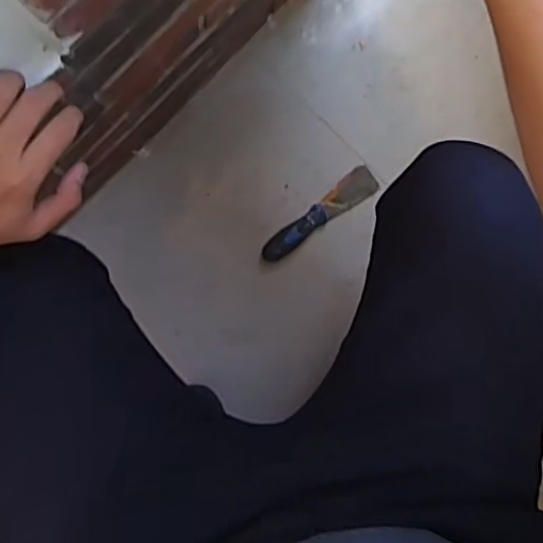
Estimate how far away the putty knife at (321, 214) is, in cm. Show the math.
Edge pixels: (260, 256), (374, 175)
Real size parallel to the image plane ≈ 20.5 cm
Apparent size = √((374 - 260)² + (256 - 175)²) = 140 px
Focal length ≈ 640 px
Depth = focal length · real size / apparent size = 640 · 20.5 / 140 = 93.7 cm
